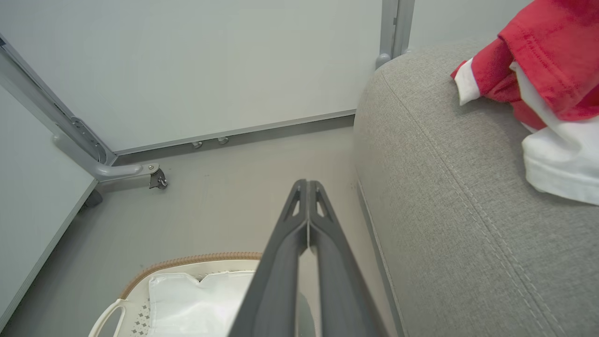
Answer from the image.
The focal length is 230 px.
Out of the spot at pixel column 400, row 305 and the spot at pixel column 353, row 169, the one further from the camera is the spot at pixel column 353, row 169.
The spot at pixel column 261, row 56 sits 0.61 metres from the camera.
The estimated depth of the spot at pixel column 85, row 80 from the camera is 0.63 metres.
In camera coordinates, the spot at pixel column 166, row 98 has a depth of 0.68 metres.
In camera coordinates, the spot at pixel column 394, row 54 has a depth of 0.63 metres.
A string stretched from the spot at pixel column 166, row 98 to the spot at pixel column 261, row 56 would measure 0.32 metres.
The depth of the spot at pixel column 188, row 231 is 0.62 metres.
